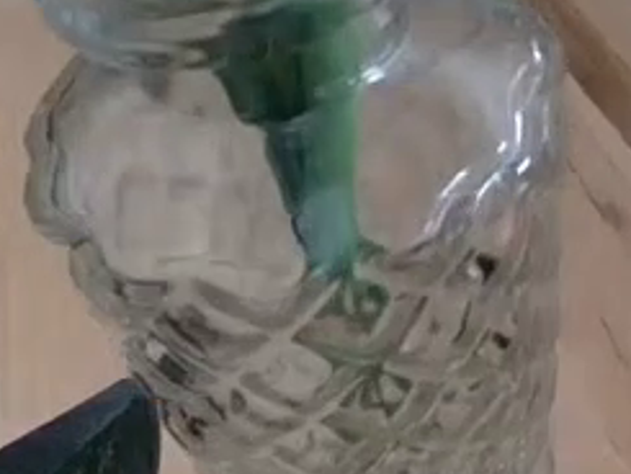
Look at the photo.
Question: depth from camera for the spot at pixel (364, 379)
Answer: Approx. 83 millimeters

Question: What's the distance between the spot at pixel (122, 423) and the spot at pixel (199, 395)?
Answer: Approx. 10 millimeters

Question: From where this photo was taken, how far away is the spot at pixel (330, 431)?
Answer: Approx. 89 millimeters

